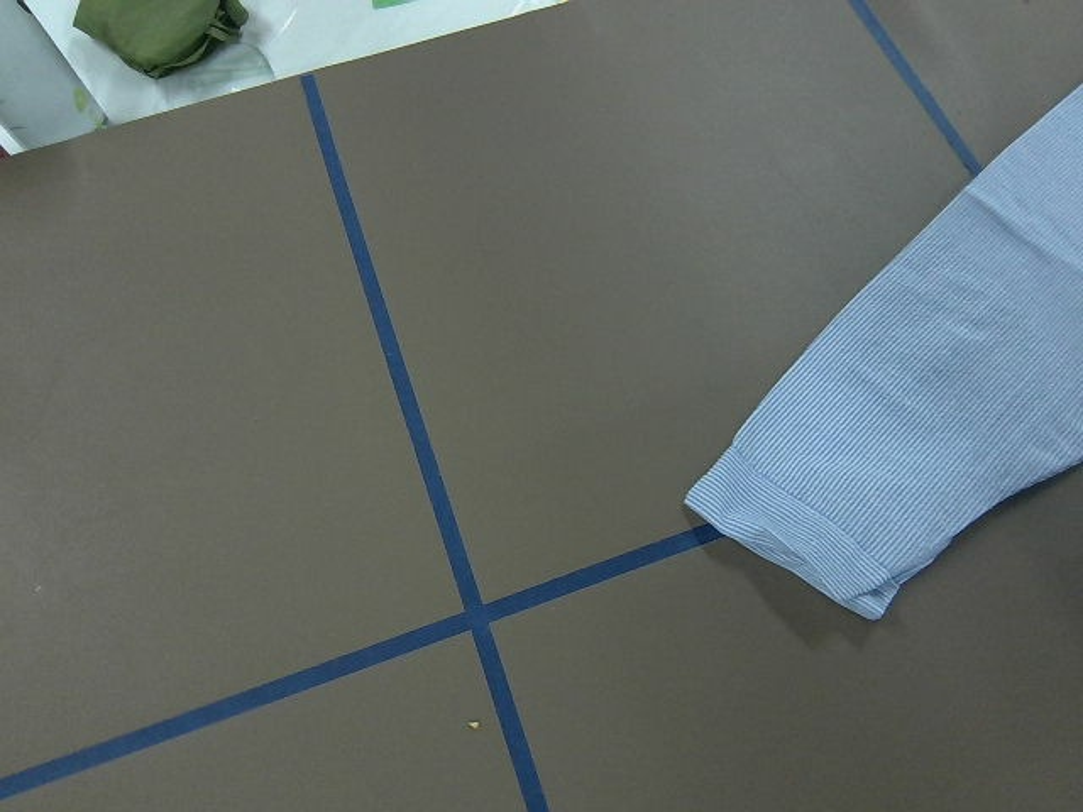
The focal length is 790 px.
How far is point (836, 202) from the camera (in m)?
0.513
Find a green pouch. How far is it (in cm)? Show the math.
Position in the image: (159, 34)
Endpoints: (93, 38), (237, 38)
Span in the image = 237 - 93 = 144 px
Real span: about 12.0 cm
Distance from the camera = focal length * real span / span in the image = 790 * 12.0 / 144 = 65.8 cm
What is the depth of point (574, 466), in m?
0.448
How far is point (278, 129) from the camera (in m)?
0.540
